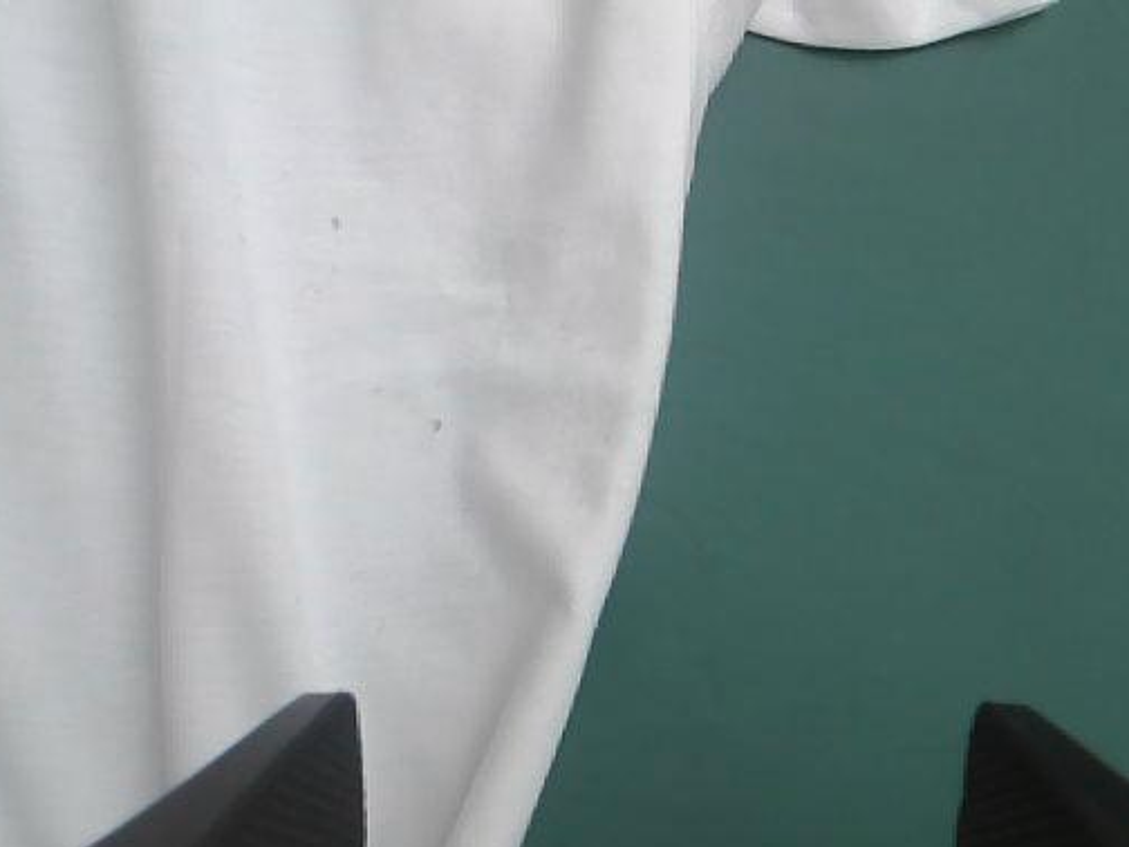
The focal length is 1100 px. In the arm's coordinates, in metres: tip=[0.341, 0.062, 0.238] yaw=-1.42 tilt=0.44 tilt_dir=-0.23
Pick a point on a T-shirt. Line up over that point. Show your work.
T-shirt: at (308, 278)
Going straight down, the gripper lands at: (545, 636)
Offset right in the image ≈ -0.060 m
Offset up in the image ≈ 0.087 m
Image right, in the arm's axes = (cos(yaw), sin(yaw)) = (cos(-1.42), sin(-1.42)) = (0.150, -0.989)
Image up, in the arm's axes = (-sin(yaw), cos(yaw)) = (0.989, 0.150)
Move = offset right * image right + offset up * image up = -0.060 * (0.150, -0.989) + 0.087 * (0.989, 0.150) = (0.077, 0.072) m
Goal = tip + move = (0.341, 0.062) + (0.077, 0.072) = (0.418, 0.134) m
Distance to move = sqrt(0.077^2 + 0.072^2) = 0.105 m
Lined up before moving (within 0.02 m)? 0.105 >= 0.02, so no
